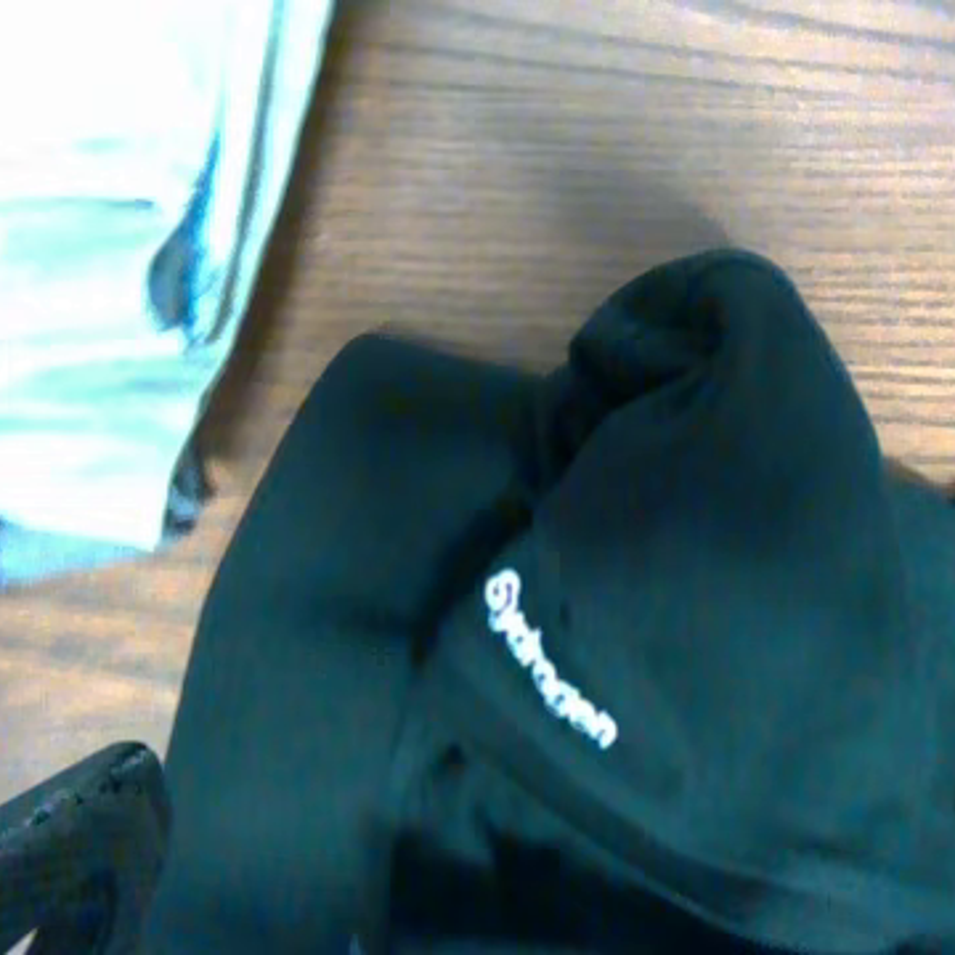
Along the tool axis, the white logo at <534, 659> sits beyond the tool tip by 0.105 metres.
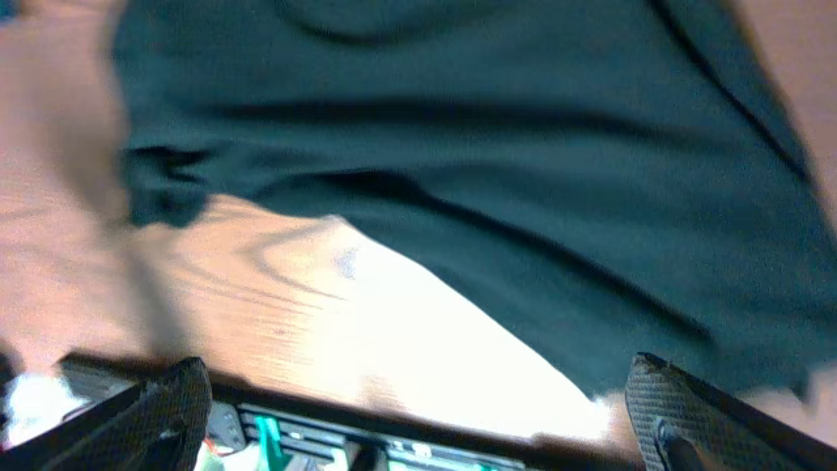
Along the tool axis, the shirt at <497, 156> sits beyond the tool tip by 0.212 metres.
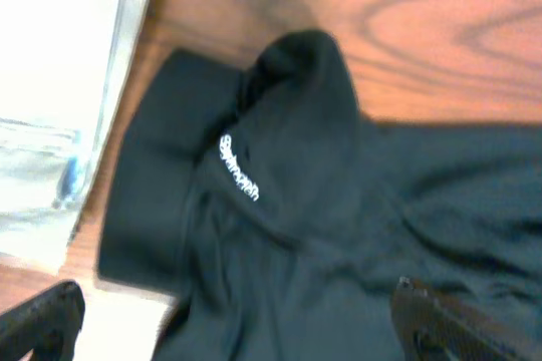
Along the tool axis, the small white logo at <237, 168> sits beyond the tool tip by 0.165 metres.
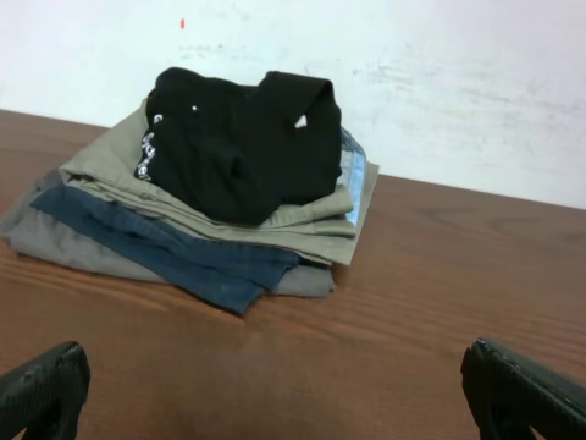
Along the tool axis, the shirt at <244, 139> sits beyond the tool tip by 0.305 metres.
